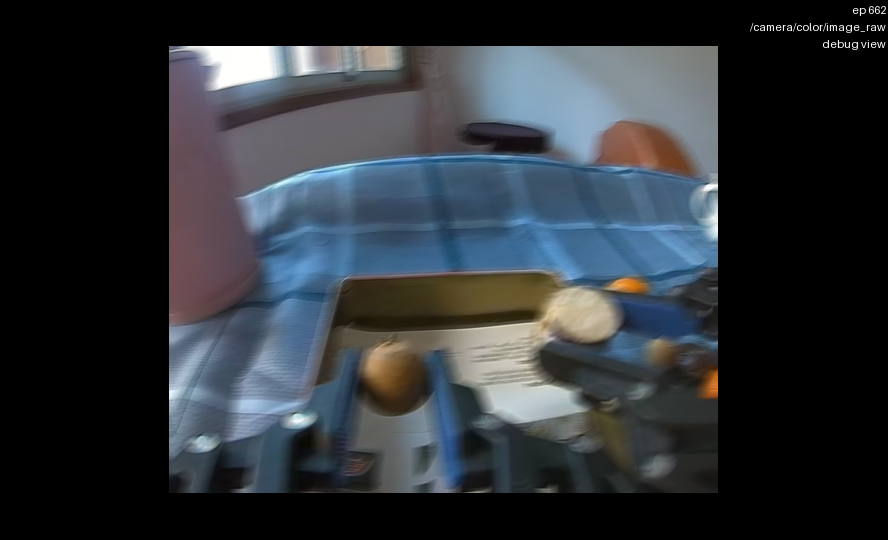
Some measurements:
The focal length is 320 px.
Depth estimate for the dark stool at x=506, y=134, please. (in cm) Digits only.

192

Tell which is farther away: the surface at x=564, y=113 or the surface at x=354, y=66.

surface at x=564, y=113

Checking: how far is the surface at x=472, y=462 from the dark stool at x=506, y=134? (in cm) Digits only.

210

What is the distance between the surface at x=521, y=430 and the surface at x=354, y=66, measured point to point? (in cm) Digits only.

191

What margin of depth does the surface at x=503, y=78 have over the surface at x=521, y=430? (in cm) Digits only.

211

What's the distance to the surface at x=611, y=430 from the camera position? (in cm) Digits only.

15

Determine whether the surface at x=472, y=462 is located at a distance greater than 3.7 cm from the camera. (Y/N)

Y

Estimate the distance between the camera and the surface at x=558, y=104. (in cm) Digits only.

216

